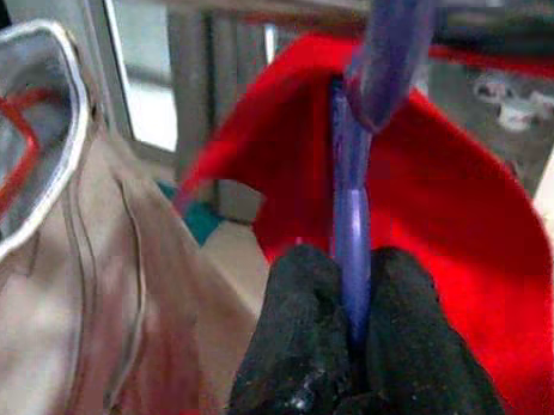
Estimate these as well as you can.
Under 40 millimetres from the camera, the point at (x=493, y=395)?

No.

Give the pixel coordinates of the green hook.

No green hook in this image.

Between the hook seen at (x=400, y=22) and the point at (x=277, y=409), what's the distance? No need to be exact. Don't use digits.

Forty-nine millimetres.

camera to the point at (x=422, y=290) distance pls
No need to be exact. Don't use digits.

Seventy-six millimetres.

